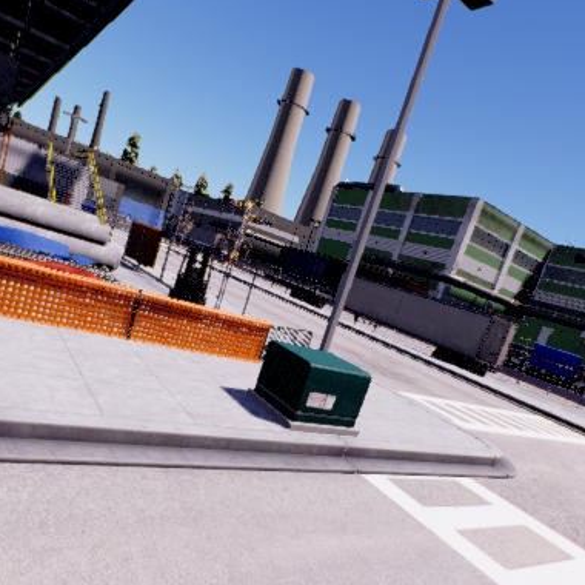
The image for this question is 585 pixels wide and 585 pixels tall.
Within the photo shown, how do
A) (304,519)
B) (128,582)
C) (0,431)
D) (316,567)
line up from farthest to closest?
(304,519) → (0,431) → (316,567) → (128,582)

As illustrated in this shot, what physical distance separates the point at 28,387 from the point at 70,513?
2.35 meters

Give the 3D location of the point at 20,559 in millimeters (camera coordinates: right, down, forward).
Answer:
(-2011, 1977, 3381)

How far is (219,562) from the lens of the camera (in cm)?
406

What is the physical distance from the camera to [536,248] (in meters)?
59.1

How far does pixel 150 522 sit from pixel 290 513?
5.58 feet

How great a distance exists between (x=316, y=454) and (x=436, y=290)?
4780 cm

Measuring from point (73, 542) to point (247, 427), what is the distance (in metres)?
3.44

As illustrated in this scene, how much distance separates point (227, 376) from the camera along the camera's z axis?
9530mm

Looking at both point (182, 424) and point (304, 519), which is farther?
point (182, 424)

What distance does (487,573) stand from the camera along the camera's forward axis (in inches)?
212

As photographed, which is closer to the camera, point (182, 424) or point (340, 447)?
point (182, 424)

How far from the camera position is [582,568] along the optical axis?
639 centimetres

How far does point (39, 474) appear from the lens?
456 cm

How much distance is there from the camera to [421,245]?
5636cm

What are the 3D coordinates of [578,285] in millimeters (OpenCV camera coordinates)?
(32641, -411, 57152)

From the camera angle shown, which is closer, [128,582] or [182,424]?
[128,582]

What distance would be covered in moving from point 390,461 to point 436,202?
51.6m

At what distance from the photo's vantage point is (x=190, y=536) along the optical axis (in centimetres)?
431

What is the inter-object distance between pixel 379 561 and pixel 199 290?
1161 cm

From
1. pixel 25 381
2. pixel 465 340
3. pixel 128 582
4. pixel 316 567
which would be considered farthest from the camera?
pixel 465 340

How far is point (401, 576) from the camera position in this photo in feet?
15.6

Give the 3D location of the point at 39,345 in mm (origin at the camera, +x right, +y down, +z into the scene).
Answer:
(-3987, 875, 7692)
